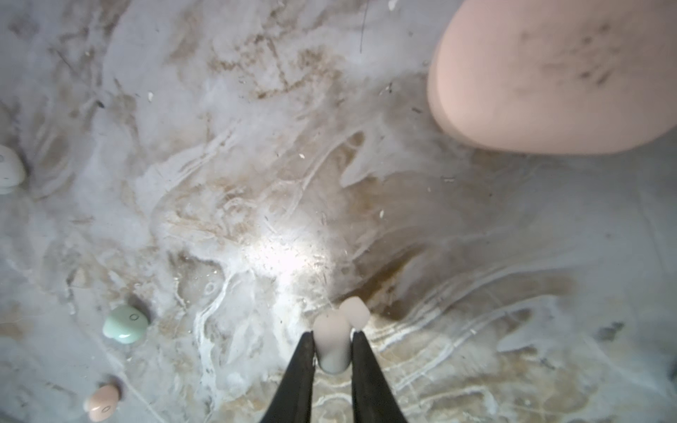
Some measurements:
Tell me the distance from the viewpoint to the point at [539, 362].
99 mm.
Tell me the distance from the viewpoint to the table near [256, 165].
105 mm.
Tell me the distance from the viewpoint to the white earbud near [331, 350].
87 mm.
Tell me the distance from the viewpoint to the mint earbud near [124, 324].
133 mm.
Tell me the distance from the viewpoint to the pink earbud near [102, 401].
157 mm.
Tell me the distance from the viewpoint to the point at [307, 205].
105 mm.
